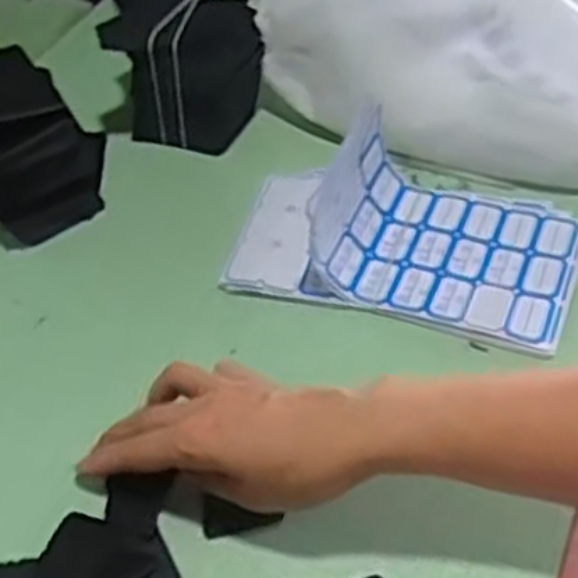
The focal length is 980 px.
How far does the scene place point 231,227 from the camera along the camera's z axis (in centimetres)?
66.4

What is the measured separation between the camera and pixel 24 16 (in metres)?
0.901

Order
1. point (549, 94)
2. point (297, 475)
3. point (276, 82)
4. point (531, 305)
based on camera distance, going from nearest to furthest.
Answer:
point (297, 475), point (531, 305), point (549, 94), point (276, 82)

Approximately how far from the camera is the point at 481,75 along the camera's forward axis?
679 millimetres

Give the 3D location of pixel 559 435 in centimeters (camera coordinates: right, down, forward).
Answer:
(11.7, 6.3, 42.7)

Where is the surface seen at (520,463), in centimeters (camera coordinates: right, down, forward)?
(10.1, 7.6, 43.3)

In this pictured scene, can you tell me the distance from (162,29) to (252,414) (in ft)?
1.064

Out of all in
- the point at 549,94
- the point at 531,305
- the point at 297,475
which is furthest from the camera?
the point at 549,94

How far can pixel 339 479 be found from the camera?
1.456ft

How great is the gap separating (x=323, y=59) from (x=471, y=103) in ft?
0.374

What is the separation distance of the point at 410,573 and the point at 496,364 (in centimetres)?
15.0

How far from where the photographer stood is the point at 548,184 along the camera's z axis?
26.92 inches

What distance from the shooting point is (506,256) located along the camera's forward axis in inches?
24.83

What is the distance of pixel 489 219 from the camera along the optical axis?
663 millimetres

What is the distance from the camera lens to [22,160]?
629mm

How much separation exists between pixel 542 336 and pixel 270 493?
0.681 feet

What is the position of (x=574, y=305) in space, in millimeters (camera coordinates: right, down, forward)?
(176, 10, 603)

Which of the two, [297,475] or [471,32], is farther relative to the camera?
[471,32]

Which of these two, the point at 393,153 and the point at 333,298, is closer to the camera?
the point at 333,298

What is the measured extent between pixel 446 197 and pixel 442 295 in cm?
9.6

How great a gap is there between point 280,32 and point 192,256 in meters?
0.190

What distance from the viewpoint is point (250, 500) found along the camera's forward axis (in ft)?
1.591

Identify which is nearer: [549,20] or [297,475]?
[297,475]
